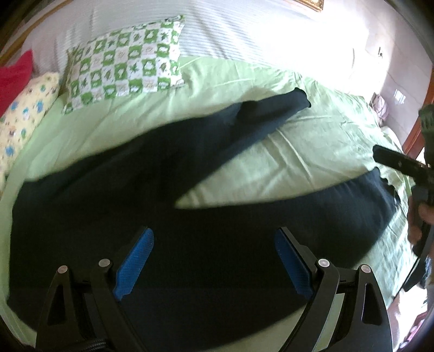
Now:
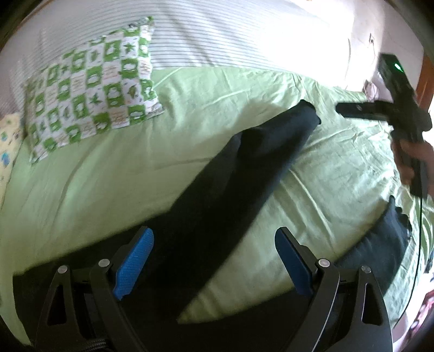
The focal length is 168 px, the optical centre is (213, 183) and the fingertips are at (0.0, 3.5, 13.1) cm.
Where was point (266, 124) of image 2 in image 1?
[263, 100]
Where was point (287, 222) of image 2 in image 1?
[270, 158]
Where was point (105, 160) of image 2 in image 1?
[132, 112]
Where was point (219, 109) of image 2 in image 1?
[228, 89]
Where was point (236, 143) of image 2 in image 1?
[236, 108]
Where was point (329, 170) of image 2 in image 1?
[312, 135]
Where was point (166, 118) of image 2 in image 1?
[186, 89]
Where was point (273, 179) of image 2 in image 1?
[261, 132]
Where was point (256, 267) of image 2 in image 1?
[241, 181]
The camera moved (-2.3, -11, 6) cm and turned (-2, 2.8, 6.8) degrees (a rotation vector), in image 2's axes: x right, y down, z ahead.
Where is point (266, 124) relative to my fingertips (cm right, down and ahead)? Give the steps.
In image 1: (263, 100)
Lens distortion: too large to triangulate
Depth ≈ 27.6 cm
Right of the camera ≈ 9.4 cm
Down from the camera ≈ -10.5 cm
Offset = (right, down, depth) − fingertips = (9.4, -10.5, 27.6) − (0.0, 3.5, 13.1) = (9.4, -14.0, 14.5) cm
Would the fingertips close on that exact spot? no
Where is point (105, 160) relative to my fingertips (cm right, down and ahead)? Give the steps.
In image 1: (132, 112)
Lens distortion: too large to triangulate
Depth ≈ 23.3 cm
Right of the camera ≈ -17.7 cm
Down from the camera ≈ -3.8 cm
Offset = (right, down, depth) − fingertips = (-17.7, -3.8, 23.3) − (0.0, 3.5, 13.1) = (-17.7, -7.3, 10.2) cm
Would the fingertips close on that exact spot? no
